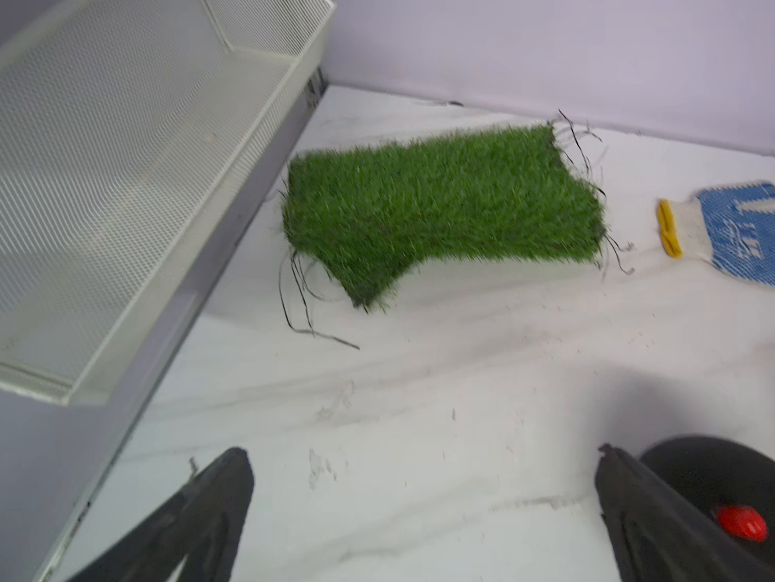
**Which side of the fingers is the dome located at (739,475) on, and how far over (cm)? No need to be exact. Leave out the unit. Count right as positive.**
18

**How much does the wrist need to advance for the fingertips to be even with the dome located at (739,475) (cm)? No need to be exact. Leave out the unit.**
7

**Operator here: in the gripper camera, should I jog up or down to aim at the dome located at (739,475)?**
down

